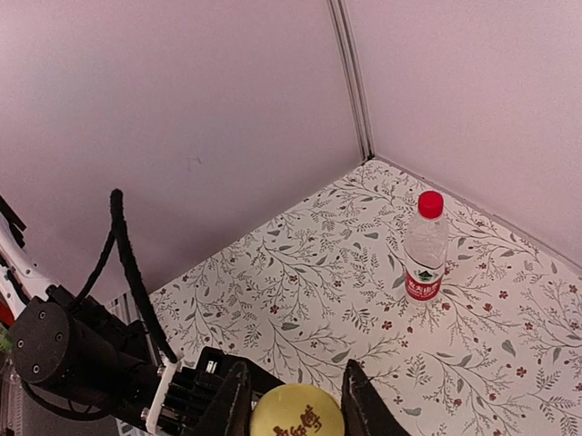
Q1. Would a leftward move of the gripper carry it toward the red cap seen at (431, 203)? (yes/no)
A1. no

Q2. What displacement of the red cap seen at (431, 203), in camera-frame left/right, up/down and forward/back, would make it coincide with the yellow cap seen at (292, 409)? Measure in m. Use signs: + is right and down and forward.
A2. (-0.163, +0.068, -0.265)

